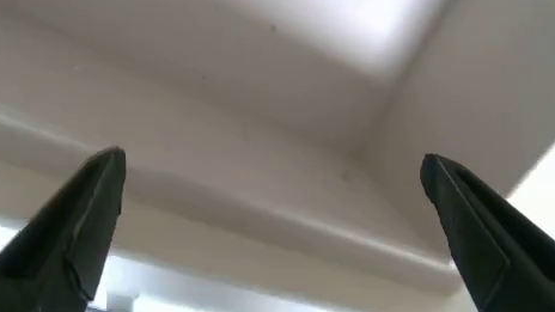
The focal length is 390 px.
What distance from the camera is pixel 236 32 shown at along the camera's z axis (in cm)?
26.5

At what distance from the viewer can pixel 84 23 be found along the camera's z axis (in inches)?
9.55

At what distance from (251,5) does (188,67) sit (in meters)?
0.06

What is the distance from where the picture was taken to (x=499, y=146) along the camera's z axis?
0.20m

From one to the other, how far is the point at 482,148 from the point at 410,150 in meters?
0.05

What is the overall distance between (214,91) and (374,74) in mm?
118

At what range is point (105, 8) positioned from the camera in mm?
242

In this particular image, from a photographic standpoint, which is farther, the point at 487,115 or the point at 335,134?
the point at 335,134

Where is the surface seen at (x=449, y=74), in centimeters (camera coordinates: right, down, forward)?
(10.6, -5.0, 25.2)

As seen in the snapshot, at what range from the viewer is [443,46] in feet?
0.87

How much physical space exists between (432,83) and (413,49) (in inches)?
1.50

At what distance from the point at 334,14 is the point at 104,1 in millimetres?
149

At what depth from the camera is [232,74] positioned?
277 millimetres

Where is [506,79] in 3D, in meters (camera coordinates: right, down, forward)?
(0.119, -0.040, 0.215)

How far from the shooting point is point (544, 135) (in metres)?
0.19

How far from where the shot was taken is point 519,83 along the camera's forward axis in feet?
0.68

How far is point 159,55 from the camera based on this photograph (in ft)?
0.85

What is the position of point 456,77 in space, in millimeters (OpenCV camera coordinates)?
(108, -47, 246)

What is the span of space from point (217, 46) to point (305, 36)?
0.06 metres
